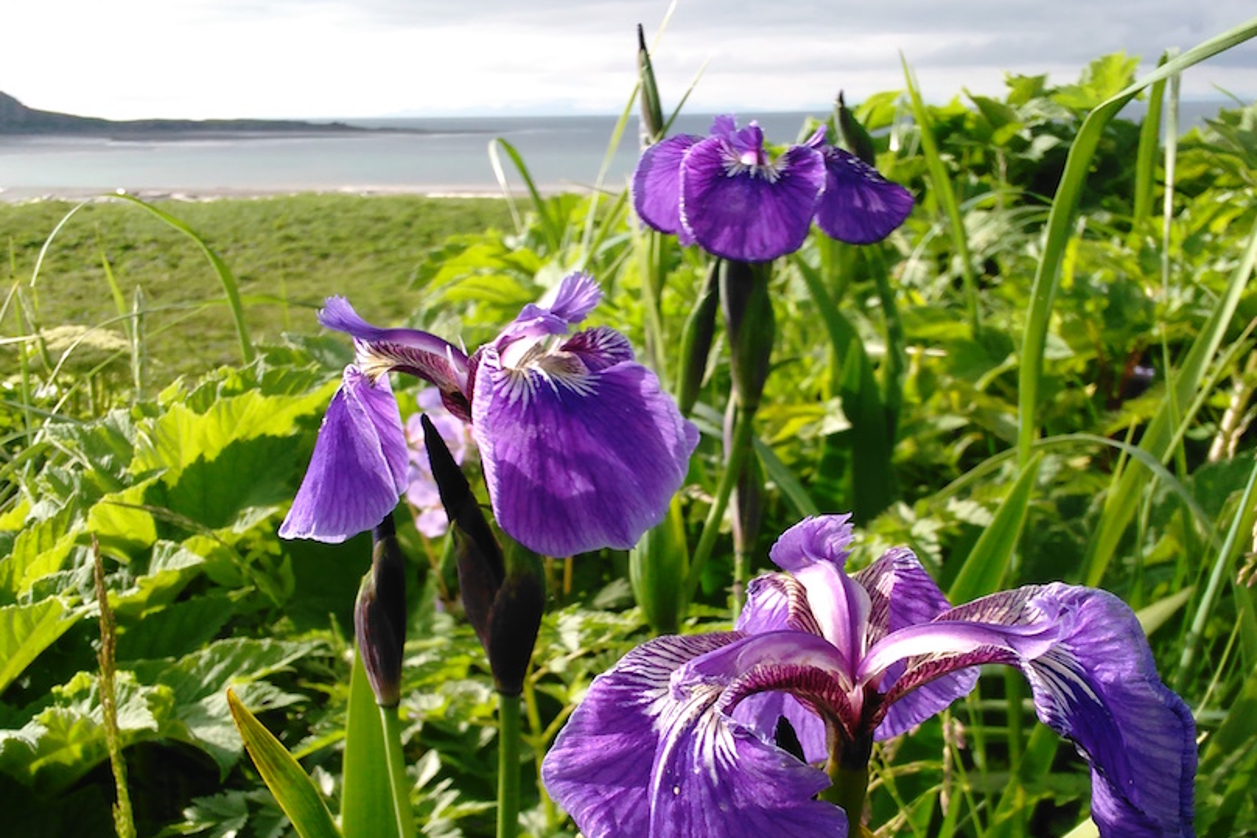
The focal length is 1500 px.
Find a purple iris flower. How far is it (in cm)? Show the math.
Pixel: (840, 689)
Edge pixels: (560, 807), (1148, 661)
Size in the image = sqrt((1148 - 560)^2 + (807 - 661)^2) = 606 px
True size ≈ 8.3 cm
Distance = focal length * true size / size in the image = 1500 * 8.3 / 606 = 20.5 cm
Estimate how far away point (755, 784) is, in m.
0.20
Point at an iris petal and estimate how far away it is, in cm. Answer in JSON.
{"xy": [697, 821], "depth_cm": 19.5}
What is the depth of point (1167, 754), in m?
0.21
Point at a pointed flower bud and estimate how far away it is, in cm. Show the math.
Pixel: (490, 574)
Edge pixels: (425, 417), (523, 687)
Size in the image = sqrt((523 - 425)^2 + (687 - 417)^2) = 287 px
True size ≈ 5.3 cm
Distance = focal length * true size / size in the image = 1500 * 5.3 / 287 = 27.7 cm
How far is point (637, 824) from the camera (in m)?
0.20
